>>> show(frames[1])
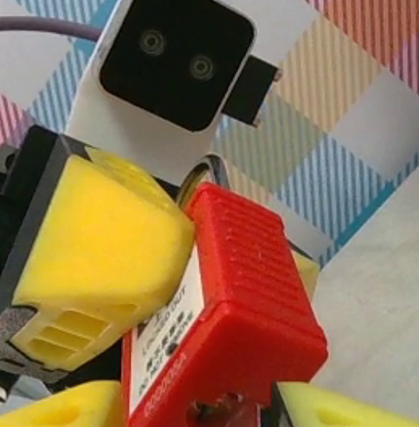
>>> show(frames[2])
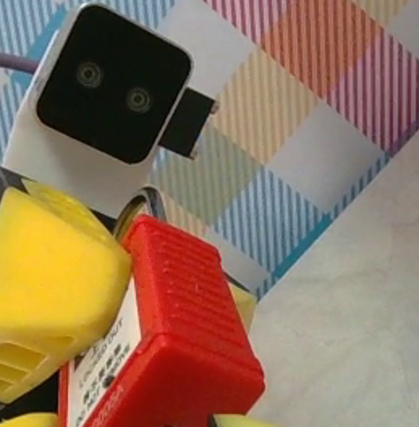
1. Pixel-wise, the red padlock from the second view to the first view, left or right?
right
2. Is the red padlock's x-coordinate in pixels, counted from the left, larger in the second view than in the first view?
no
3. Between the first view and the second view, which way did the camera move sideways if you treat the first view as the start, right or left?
right
